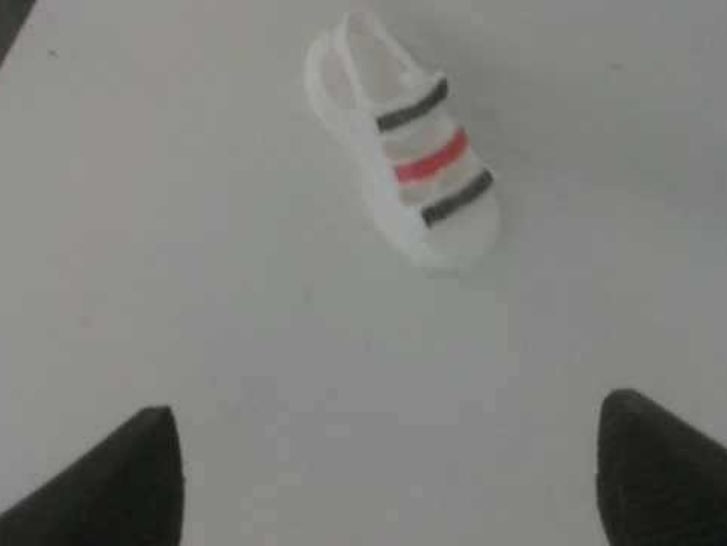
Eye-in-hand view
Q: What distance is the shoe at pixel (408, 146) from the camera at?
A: About 30.9 cm
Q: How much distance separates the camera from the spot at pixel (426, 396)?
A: About 32.1 cm
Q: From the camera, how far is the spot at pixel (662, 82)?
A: About 38.8 cm
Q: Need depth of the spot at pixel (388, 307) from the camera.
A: About 33.0 cm
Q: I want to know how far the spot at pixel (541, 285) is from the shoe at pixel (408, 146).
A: About 10.1 cm
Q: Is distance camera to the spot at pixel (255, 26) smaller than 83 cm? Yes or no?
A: Yes
